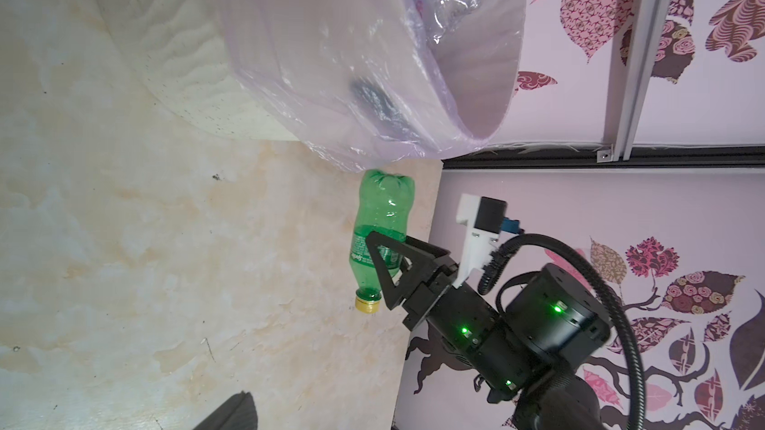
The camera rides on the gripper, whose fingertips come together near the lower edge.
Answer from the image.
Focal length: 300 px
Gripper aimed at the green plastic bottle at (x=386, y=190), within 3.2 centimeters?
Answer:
yes
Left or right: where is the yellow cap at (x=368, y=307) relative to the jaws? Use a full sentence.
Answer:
Aligning the TCP with the yellow cap at (x=368, y=307) requires a shift to the left.
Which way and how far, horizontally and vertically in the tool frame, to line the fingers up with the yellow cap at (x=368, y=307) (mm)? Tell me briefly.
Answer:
Shift 29 millimeters to the left and 142 millimeters down.
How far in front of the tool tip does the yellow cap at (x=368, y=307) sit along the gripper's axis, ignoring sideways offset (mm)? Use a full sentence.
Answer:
The gripper's remaining advance to be level with the yellow cap at (x=368, y=307) is 225 millimeters.
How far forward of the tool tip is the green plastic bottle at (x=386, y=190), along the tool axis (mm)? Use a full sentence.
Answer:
Counting only the direction the gripper points, the green plastic bottle at (x=386, y=190) is ahead of the jaw tips by 251 millimeters.
